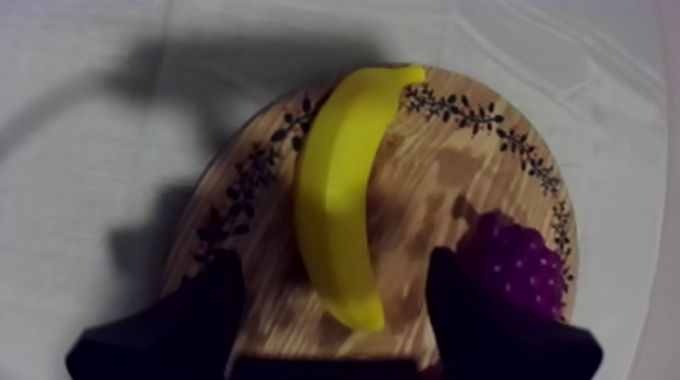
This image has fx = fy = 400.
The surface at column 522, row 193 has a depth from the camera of 10.1 inches.
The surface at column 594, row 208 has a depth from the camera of 12.0 inches.
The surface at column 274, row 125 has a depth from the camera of 7.4 inches.
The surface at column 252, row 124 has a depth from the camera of 7.2 inches.
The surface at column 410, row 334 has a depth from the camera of 9.2 inches.
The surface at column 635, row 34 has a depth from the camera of 13.2 inches.
